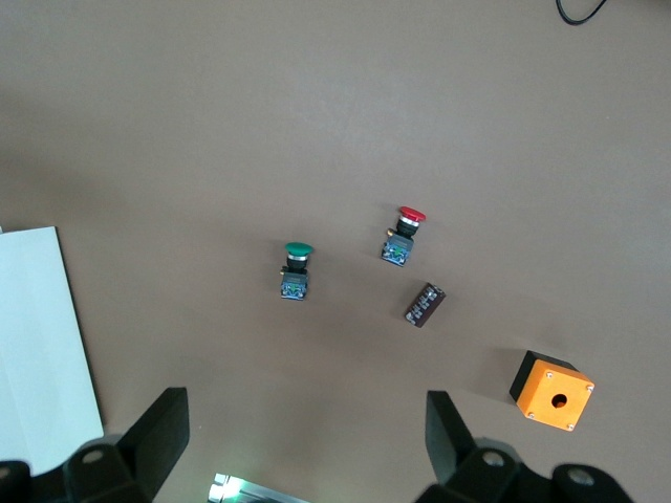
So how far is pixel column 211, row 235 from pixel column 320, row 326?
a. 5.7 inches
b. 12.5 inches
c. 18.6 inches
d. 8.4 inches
d
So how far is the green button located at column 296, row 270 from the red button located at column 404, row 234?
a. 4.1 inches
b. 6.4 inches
b
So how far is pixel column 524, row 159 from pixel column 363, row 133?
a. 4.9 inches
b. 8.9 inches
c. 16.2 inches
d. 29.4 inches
b
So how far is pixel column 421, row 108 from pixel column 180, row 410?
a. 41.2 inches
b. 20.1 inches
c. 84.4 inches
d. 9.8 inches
b
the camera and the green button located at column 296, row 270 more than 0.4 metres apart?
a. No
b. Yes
b
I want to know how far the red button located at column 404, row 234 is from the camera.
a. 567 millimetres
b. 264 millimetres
a
